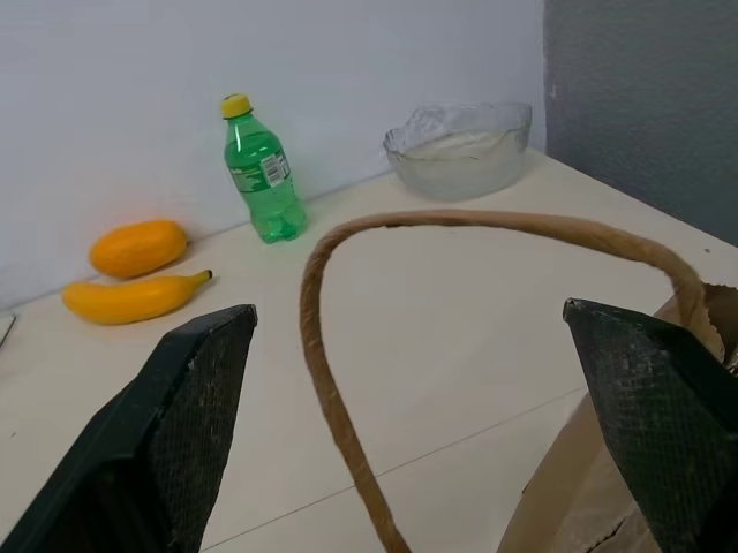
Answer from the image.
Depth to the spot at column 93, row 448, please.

2.3 inches

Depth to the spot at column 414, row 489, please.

9.9 inches

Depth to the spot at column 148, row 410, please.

2.4 inches

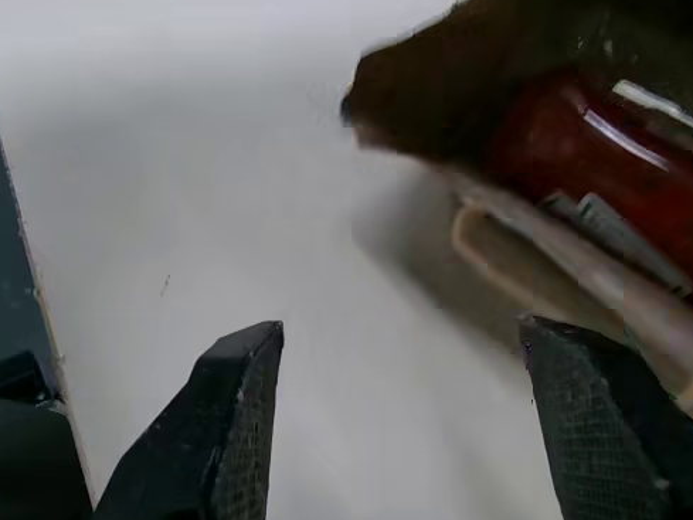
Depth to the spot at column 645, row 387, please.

2.8 inches

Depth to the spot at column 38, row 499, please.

13.3 inches

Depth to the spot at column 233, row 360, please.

3.0 inches

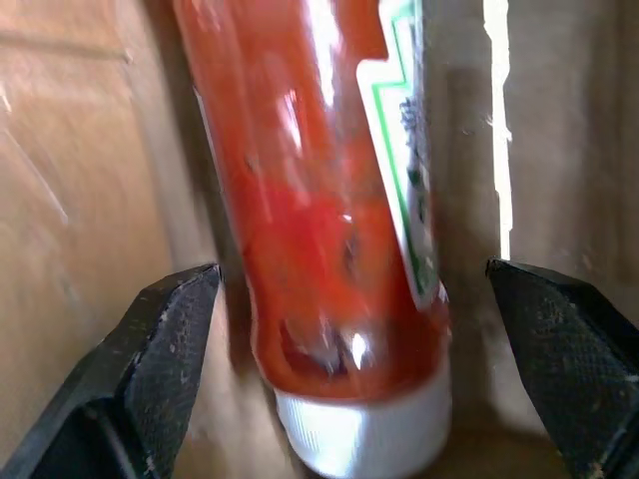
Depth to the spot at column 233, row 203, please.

3.4 inches

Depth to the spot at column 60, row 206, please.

3.4 inches

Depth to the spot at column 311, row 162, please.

2.8 inches

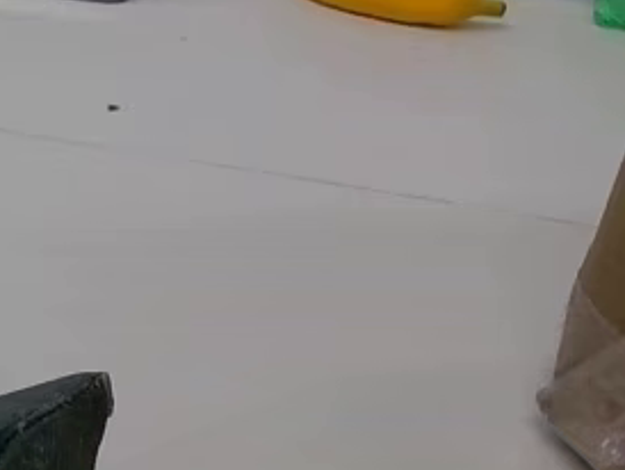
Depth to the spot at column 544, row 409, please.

9.0 inches

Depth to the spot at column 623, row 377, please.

8.0 inches

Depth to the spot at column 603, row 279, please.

7.9 inches

